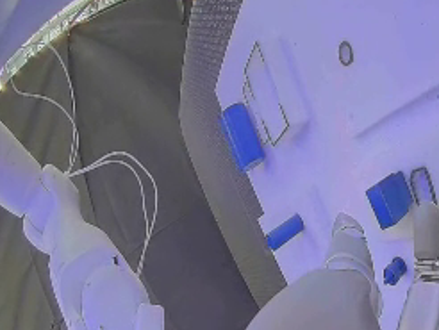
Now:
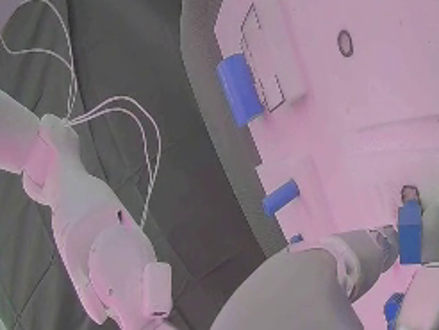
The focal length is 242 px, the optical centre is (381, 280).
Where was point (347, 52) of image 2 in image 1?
[347, 61]
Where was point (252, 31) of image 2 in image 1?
[255, 69]
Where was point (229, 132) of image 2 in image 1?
[229, 195]
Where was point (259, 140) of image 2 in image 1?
[260, 189]
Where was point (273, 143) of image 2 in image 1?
[275, 187]
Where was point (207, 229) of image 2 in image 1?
[209, 307]
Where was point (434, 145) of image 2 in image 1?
[437, 121]
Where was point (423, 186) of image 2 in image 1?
[432, 163]
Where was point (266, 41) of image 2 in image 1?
[270, 73]
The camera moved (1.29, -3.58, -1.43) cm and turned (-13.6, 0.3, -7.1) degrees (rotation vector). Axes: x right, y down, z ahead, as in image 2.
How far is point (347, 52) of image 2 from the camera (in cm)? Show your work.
Same point in image 1: (347, 61)
Lens distortion: too large to triangulate
Depth by eye ≈ 11.0 cm
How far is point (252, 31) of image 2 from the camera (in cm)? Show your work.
Same point in image 1: (255, 69)
Lens distortion: too large to triangulate
Depth by eye ≈ 13.2 cm
